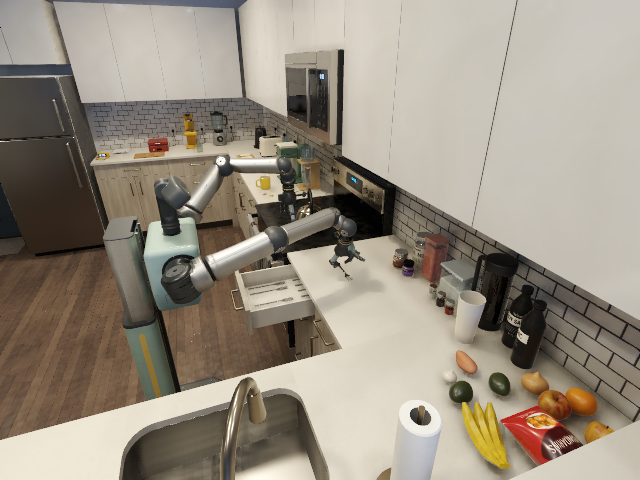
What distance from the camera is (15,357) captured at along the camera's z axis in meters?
2.46

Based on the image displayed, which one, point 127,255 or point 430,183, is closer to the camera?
point 430,183

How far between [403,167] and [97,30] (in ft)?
11.96

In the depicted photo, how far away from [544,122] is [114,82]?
4049mm

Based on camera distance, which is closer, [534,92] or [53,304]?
[534,92]

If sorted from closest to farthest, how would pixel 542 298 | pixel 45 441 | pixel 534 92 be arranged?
pixel 534 92 → pixel 45 441 → pixel 542 298

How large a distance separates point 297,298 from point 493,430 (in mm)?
1011

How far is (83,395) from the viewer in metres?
2.18

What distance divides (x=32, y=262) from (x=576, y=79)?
14.895ft

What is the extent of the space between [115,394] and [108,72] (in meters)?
3.06

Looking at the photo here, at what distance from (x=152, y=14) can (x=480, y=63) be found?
374.1cm

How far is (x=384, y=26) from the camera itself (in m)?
1.23

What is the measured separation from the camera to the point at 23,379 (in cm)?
229.0

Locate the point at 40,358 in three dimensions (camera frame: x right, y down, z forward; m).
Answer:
(-1.910, 0.810, 2.452)

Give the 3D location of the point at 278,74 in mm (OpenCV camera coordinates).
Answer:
(-302, -1204, 2610)

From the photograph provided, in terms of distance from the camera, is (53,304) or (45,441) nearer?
(45,441)

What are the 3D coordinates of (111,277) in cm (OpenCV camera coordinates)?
(-196.1, 35.3, 337.6)

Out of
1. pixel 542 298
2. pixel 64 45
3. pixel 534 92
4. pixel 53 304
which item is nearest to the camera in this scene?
pixel 534 92

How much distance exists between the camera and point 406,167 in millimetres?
1232

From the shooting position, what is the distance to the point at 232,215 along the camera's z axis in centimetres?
433.6

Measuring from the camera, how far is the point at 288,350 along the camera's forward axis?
2195mm

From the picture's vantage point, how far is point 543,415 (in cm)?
90.1

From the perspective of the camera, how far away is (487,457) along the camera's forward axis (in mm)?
869
